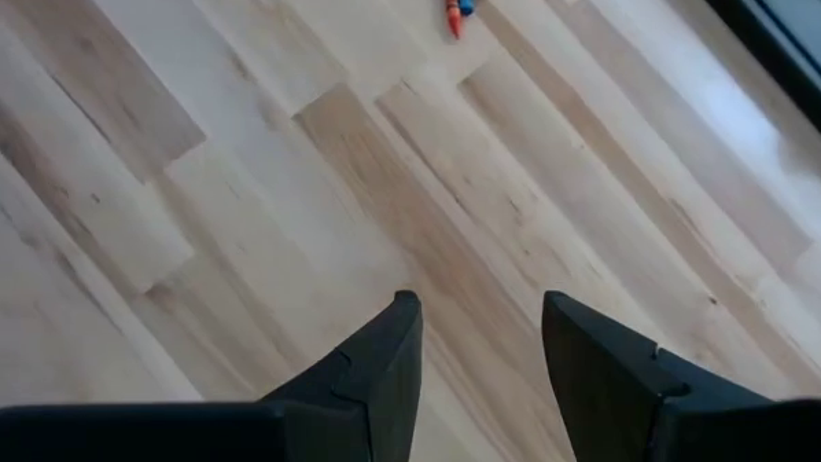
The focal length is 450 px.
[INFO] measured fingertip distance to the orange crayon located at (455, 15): 22.8 centimeters.
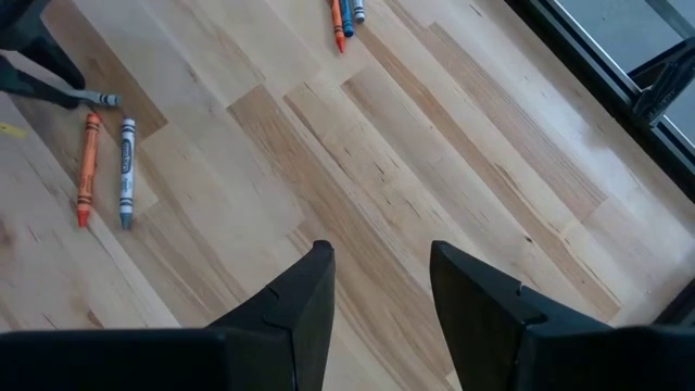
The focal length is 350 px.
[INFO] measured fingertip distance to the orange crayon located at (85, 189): 27.8 centimeters.
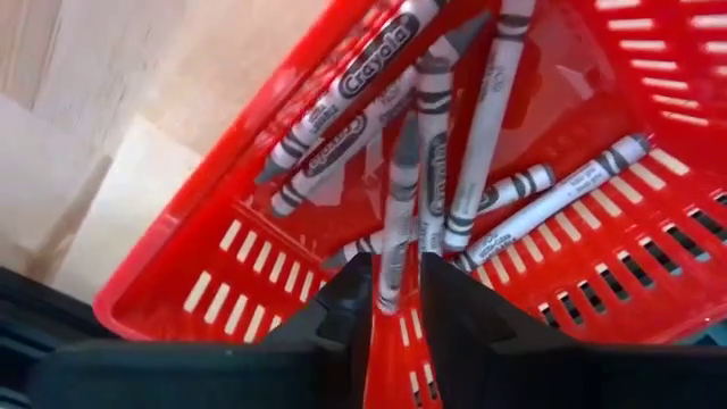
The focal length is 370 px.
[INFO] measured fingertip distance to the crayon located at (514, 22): 7.7 centimeters.
